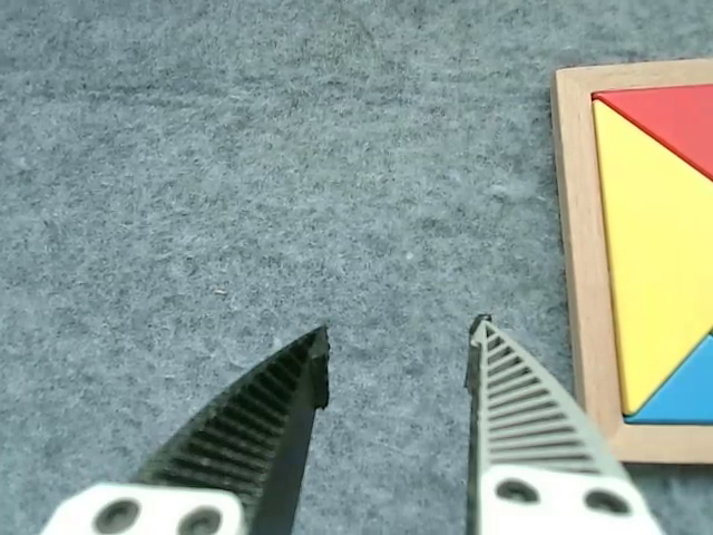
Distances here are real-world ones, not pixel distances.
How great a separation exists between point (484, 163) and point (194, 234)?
10.7 centimetres

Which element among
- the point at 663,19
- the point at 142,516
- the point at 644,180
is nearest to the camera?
the point at 142,516

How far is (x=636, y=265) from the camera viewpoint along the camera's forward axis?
0.150 m

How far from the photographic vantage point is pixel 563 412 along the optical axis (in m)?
0.087

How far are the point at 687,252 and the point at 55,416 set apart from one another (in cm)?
21.3

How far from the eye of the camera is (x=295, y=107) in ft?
0.624

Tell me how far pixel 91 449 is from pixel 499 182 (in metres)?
0.167

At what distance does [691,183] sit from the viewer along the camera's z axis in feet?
0.500

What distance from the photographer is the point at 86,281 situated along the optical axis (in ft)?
0.616

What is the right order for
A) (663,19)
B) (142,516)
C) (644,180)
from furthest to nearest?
(663,19) → (644,180) → (142,516)

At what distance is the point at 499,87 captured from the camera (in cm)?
17.9

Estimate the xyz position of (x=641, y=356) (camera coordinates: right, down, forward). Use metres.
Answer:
(0.082, 0.025, 0.145)

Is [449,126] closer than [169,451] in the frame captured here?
No

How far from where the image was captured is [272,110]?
0.628 feet

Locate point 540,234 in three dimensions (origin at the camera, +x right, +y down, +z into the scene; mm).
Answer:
(61, -11, 166)

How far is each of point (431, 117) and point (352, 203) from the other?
0.138 ft

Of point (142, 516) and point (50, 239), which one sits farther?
point (50, 239)

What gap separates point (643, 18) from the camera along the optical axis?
177 millimetres

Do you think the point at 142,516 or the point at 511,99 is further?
the point at 511,99

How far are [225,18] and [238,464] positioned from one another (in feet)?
0.595

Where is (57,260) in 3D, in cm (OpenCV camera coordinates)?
(-11.3, -0.3, 19.2)

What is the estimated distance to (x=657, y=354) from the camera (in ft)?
0.472

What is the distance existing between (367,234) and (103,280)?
0.326ft
